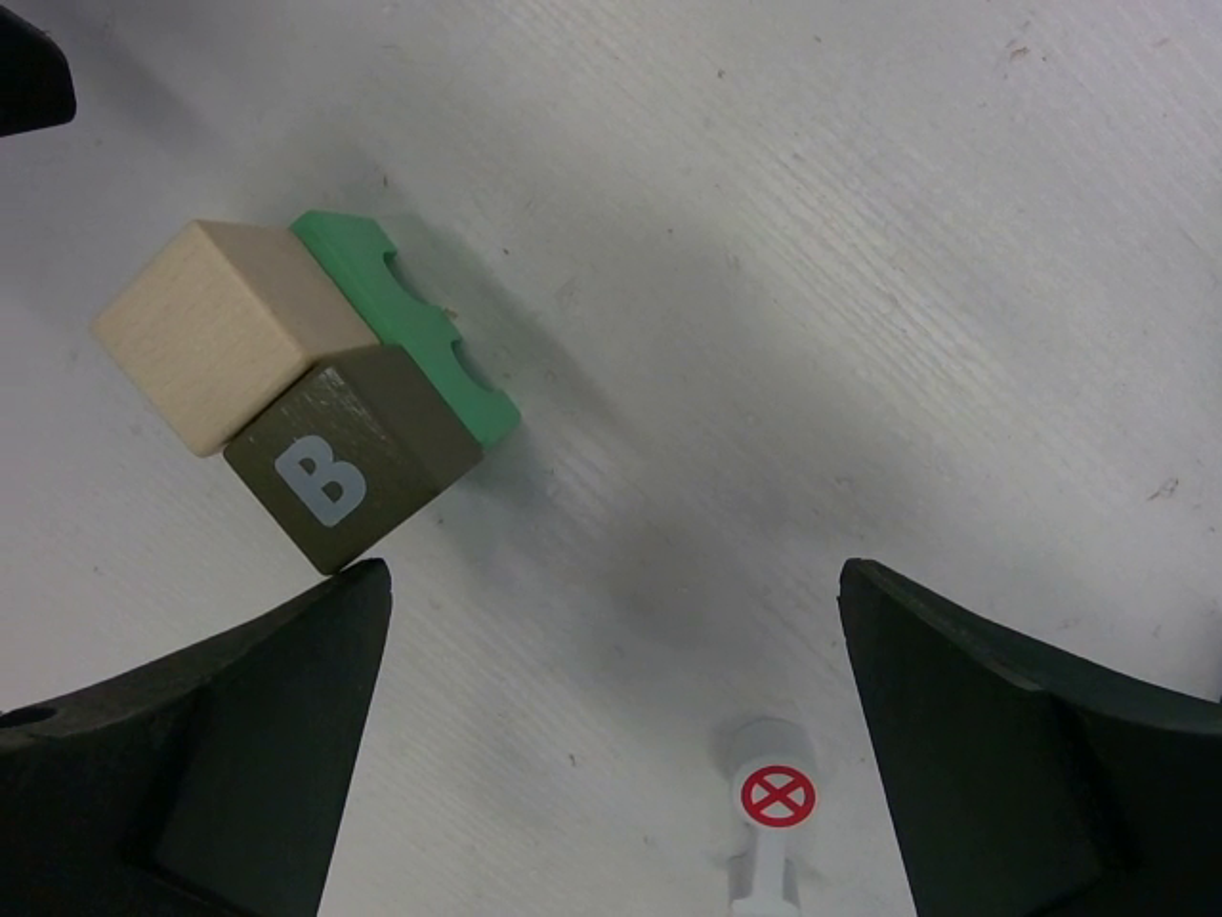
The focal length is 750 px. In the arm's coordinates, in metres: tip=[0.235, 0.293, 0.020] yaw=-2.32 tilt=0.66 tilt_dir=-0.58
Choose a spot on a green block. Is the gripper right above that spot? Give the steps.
Green block: pixel (424, 344)
Spot straight below the gripper: (640, 509)
Offset right in the image ≈ -0.042 m
Offset up in the image ≈ 0.041 m
Image right, in the arm's axes = (cos(yaw), sin(yaw)) = (cos(-2.32), sin(-2.32)) = (-0.681, -0.732)
Image up, in the arm's axes = (-sin(yaw), cos(yaw)) = (0.732, -0.681)
Move = offset right · image right + offset up · image up = -0.042 · (-0.681, -0.732) + 0.041 · (0.732, -0.681) = (0.059, 0.003) m
Target = tip + move = (0.235, 0.293) + (0.059, 0.003) = (0.294, 0.296) m
Length of the move = √(0.059² + 0.003²) = 0.059 m
Lined up (within 0.02 m)? 0.059 ≥ 0.02, so no
